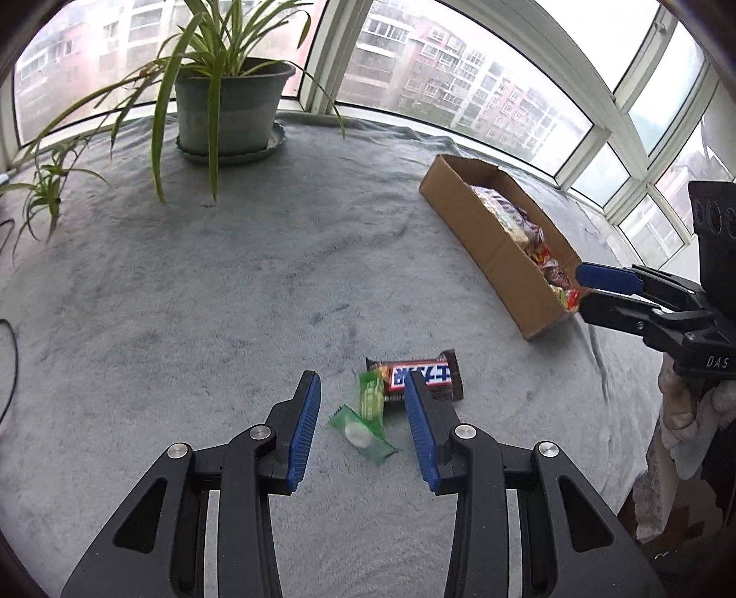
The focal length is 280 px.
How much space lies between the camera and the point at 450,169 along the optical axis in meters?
0.303

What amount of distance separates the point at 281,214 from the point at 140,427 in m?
0.222

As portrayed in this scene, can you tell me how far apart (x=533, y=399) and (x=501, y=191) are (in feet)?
1.121

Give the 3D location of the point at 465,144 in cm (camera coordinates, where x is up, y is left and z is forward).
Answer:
(38.2, -24.3, 56.1)

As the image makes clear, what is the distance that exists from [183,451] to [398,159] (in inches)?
18.06

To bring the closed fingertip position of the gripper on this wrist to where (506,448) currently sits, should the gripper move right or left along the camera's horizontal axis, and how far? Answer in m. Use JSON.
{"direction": "right", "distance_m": 0.045}

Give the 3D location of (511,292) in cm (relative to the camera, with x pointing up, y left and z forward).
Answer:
(1.5, -16.3, 28.0)

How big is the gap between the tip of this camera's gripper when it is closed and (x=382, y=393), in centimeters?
5.0

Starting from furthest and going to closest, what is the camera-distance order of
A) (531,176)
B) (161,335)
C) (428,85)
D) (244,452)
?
(531,176) > (428,85) > (161,335) > (244,452)

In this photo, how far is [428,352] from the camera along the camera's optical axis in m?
0.227

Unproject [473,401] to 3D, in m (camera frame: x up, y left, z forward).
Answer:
(-0.080, -0.093, 0.215)

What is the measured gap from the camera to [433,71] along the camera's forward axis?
41.2 centimetres

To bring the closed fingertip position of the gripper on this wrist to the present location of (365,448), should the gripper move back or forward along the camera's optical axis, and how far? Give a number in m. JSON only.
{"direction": "forward", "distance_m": 0.034}

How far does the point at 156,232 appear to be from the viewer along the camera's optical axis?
20.2cm

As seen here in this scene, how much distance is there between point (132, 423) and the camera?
124 mm

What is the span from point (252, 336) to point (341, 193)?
0.200 metres

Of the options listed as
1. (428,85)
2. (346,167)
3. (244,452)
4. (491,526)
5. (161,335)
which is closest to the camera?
(491,526)

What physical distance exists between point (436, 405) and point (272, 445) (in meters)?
0.056

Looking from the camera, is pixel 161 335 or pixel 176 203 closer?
pixel 161 335

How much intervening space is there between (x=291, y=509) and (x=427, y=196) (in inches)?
14.70

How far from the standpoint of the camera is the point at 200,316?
181 millimetres

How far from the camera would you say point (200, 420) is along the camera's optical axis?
14.5 centimetres

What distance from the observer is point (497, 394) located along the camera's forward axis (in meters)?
0.226

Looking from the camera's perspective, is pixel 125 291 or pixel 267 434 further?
pixel 125 291

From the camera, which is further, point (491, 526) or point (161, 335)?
point (161, 335)

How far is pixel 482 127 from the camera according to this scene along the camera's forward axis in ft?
1.851

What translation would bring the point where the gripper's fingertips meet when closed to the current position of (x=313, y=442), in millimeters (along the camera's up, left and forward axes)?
(-52, 31, 32)
